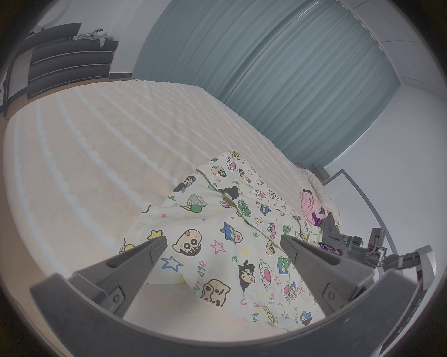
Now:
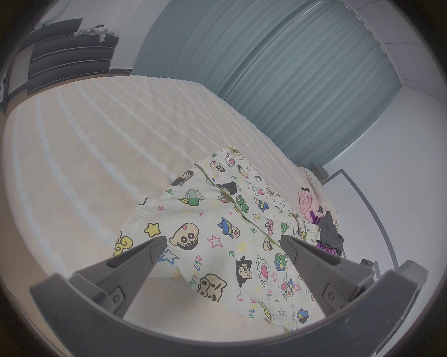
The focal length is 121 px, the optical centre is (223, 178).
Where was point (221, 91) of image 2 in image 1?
[221, 94]
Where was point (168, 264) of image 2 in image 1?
[172, 271]
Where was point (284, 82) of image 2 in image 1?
[283, 84]
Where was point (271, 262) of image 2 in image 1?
[273, 265]
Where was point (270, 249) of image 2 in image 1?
[273, 252]
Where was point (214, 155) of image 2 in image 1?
[215, 159]
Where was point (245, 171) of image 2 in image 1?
[247, 174]
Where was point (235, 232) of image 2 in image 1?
[238, 237]
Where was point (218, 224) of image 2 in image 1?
[221, 230]
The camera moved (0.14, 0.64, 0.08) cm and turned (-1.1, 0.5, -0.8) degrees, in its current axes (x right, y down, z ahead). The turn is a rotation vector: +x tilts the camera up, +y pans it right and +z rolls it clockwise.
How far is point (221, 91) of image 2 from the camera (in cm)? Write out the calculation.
In image 1: (221, 94)
Lens distortion: too large to triangulate
Depth ~ 127.0 cm
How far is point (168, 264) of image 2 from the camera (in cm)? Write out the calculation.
In image 1: (172, 271)
Lens distortion: too large to triangulate
Depth ~ 11.5 cm
